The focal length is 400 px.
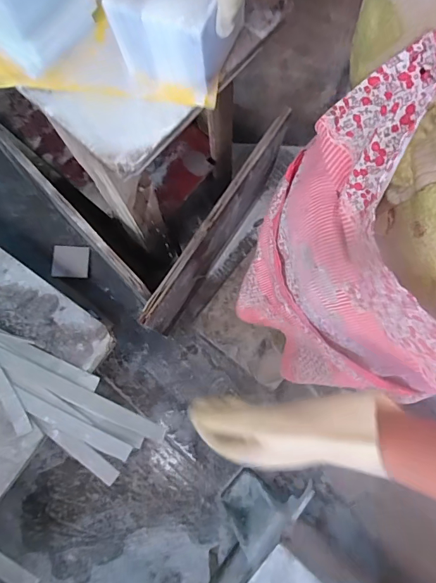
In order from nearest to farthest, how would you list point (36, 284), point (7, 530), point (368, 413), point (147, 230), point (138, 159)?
point (368, 413), point (138, 159), point (147, 230), point (36, 284), point (7, 530)

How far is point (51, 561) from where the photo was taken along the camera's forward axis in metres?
1.09

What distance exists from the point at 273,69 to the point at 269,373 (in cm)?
79.2

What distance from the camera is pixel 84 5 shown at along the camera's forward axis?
1.472 feet

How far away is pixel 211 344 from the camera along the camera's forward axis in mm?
1178

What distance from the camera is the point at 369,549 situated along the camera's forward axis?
110.9cm

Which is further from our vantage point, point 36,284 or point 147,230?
point 36,284

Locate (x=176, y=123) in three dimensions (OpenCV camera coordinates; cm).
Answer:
(-4.8, -19.4, 45.8)

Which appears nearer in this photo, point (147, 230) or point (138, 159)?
point (138, 159)

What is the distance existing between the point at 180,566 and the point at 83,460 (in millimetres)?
470

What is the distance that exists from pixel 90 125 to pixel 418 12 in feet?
1.23

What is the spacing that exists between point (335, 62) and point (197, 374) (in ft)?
2.90

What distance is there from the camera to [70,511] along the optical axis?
1117 mm

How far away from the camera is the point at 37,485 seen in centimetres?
112.1

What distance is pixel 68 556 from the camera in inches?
43.02

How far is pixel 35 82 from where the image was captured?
18.07 inches

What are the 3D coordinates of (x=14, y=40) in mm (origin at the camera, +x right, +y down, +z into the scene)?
(-217, -267, 422)

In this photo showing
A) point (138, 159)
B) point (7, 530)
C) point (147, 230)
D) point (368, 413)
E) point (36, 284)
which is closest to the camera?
point (368, 413)

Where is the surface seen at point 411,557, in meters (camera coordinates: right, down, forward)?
(0.569, 0.780, 1.167)

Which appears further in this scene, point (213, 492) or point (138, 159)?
point (213, 492)

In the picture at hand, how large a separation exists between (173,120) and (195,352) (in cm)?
81.0

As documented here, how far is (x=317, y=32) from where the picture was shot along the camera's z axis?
86.0cm

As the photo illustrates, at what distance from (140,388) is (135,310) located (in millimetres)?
225
